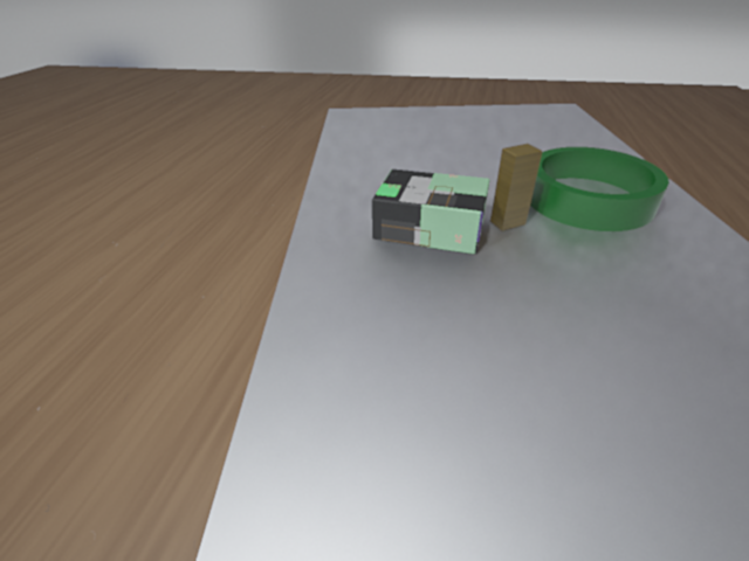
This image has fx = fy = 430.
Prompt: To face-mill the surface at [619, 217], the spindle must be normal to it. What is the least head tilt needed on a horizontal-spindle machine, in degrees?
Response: Approximately 0°

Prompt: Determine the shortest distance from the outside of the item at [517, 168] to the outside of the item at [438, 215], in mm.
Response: Approximately 4 mm

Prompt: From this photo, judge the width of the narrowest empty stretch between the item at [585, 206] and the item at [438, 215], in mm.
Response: Approximately 41 mm

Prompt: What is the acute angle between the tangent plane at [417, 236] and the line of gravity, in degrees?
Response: Approximately 0°

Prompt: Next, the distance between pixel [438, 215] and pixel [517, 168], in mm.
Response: Approximately 58 mm

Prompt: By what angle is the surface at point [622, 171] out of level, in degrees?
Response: Approximately 90°

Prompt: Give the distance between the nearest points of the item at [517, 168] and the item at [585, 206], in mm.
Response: Approximately 20 mm

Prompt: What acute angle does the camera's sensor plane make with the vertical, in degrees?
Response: Approximately 38°

